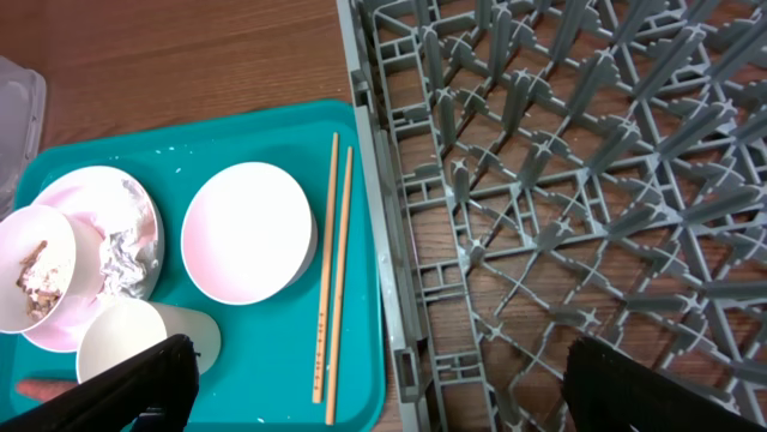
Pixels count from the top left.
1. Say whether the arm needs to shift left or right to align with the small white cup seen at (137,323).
left
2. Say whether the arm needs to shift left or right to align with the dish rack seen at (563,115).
right
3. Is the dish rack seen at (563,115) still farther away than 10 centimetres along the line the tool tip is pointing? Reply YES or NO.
YES
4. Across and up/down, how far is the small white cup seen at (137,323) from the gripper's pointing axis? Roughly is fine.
left: 0.18 metres, down: 0.12 metres
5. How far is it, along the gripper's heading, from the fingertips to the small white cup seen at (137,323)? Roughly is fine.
about 0.15 metres
